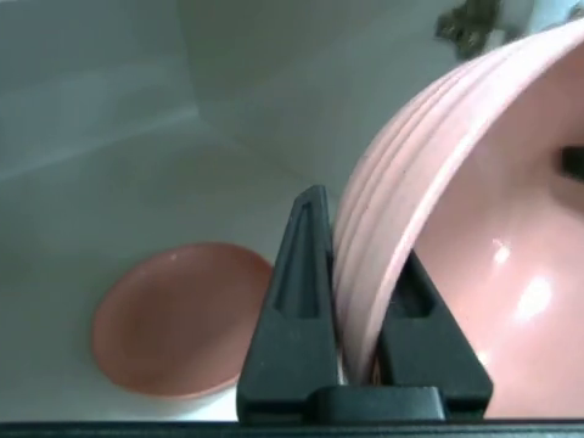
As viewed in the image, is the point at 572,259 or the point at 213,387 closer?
the point at 572,259

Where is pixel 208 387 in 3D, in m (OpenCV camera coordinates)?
(-0.063, 0.129, 0.307)

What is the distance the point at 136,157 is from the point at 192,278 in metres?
0.261

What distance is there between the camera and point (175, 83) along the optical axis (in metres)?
0.628

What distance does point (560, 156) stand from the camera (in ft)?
0.508

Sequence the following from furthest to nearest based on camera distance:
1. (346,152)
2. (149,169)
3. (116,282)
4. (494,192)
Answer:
(149,169) > (346,152) > (116,282) > (494,192)

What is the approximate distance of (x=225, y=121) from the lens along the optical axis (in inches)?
23.92

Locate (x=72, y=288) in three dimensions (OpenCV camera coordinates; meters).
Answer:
(-0.215, 0.069, 0.401)

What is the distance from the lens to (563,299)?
161 millimetres

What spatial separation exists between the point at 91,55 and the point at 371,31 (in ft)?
1.229

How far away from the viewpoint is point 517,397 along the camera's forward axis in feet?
0.494

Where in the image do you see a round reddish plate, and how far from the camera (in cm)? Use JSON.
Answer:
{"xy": [178, 319], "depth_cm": 36.1}

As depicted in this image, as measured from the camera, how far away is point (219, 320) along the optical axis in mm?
357

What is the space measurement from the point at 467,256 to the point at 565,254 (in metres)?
0.044

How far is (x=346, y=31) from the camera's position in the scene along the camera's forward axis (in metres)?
0.383

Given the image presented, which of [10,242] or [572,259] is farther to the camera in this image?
[10,242]

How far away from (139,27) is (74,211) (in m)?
0.265

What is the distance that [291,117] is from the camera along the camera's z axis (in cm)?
49.5
